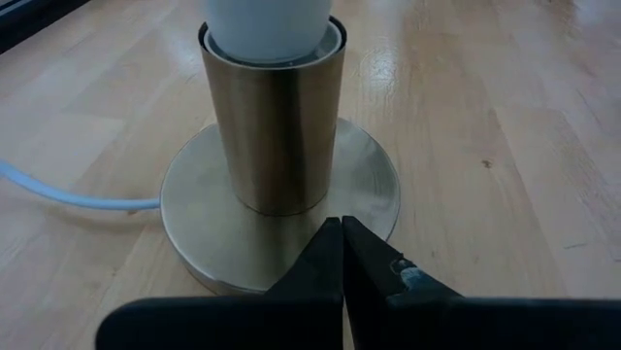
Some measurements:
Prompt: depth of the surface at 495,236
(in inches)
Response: 5.4

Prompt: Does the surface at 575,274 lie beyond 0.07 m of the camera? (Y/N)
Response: Y

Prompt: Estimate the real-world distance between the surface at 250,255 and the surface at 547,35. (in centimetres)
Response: 31.7

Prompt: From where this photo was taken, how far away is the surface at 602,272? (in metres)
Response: 0.127

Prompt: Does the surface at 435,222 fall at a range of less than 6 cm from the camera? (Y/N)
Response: N

